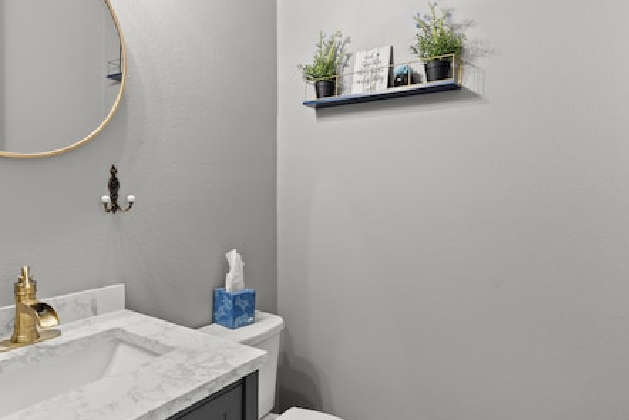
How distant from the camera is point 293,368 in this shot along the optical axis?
206cm

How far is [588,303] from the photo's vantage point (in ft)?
4.72

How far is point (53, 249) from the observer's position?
118 cm

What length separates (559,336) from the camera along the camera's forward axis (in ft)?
4.87

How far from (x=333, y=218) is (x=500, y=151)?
0.68 meters

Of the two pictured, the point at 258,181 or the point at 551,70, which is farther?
the point at 258,181

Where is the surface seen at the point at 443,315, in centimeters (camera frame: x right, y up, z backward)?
(45, -37, -168)

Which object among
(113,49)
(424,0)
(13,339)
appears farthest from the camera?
(424,0)

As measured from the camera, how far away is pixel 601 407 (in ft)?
4.72

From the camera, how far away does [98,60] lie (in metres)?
1.28

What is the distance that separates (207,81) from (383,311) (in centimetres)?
111

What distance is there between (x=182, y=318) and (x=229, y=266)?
0.88ft

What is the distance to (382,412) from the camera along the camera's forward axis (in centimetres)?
183

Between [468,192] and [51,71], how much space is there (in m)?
1.36

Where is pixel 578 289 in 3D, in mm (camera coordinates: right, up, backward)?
(791, -238, -1449)

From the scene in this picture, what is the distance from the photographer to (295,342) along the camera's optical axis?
2045mm

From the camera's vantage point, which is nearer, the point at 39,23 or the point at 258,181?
the point at 39,23

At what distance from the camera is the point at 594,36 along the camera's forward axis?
1.39 metres

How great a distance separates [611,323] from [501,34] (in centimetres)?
95

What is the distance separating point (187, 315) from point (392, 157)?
0.96m

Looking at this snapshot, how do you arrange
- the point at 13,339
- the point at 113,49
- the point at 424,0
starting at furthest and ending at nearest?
1. the point at 424,0
2. the point at 113,49
3. the point at 13,339

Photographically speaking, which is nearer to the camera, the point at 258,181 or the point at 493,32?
the point at 493,32

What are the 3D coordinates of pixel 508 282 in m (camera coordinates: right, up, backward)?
(0.63, -0.24, -1.56)
